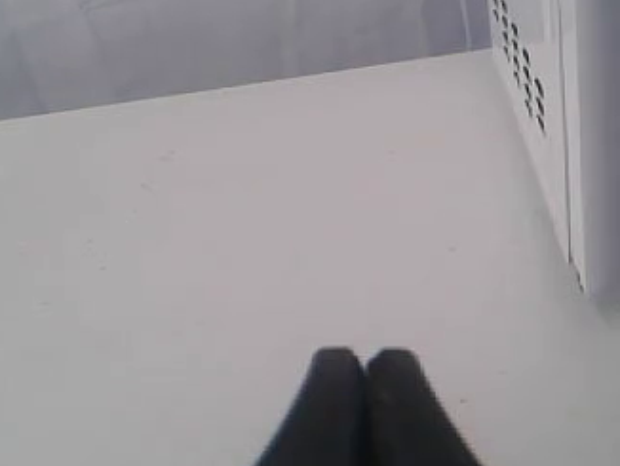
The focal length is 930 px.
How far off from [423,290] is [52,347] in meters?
0.17

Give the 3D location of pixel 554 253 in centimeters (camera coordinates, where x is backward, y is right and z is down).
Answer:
(-41.5, 10.9, 0.9)

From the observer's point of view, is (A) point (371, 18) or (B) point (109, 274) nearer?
(B) point (109, 274)

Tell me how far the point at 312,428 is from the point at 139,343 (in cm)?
34.5

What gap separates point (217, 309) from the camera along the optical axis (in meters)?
0.44

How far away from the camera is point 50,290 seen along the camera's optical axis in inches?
18.63

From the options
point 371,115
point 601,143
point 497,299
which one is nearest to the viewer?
point 601,143

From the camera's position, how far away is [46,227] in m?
0.52

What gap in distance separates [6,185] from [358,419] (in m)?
0.50

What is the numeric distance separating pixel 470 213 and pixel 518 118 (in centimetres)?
6.5

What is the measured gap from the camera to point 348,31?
651 millimetres

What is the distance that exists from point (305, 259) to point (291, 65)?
0.26 metres

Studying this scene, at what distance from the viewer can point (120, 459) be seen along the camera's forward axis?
0.39 m

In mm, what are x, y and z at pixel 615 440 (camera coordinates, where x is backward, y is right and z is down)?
(-346, 112, 75)

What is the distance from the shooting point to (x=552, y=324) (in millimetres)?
385

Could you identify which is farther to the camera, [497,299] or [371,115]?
[371,115]

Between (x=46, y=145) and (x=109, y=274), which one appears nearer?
(x=109, y=274)

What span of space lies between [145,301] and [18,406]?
0.233 feet

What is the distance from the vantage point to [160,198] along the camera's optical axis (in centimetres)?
51.8

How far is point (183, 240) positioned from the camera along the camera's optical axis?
0.48 meters

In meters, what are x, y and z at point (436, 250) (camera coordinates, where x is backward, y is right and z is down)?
(-0.435, 0.059, 0.008)

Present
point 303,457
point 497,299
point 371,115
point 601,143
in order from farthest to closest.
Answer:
1. point 371,115
2. point 497,299
3. point 601,143
4. point 303,457

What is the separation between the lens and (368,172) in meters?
0.50
